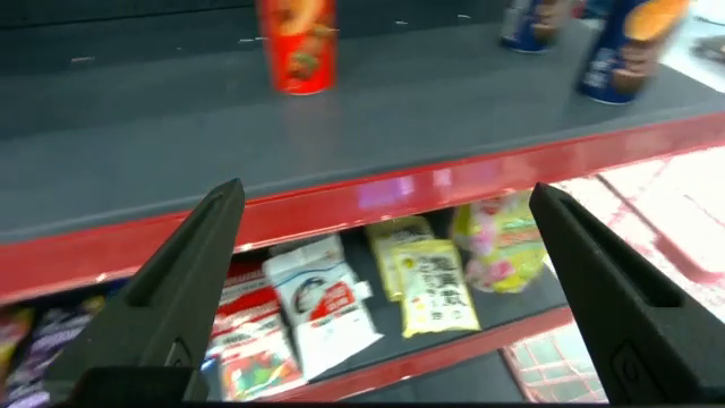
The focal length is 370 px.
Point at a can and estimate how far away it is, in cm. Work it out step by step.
Position in the image: (620, 64)
Edges: (602, 29), (657, 58)
Size in pixels = √((657 - 602)² + (58 - 29)²) = 62 px
Physical size ≈ 5.7 cm
Depth = focal length · physical size / size in pixels = 370 · 5.7 / 62 = 34.0 cm
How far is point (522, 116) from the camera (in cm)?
36.6
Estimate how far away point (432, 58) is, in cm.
47.3
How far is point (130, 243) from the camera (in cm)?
27.1
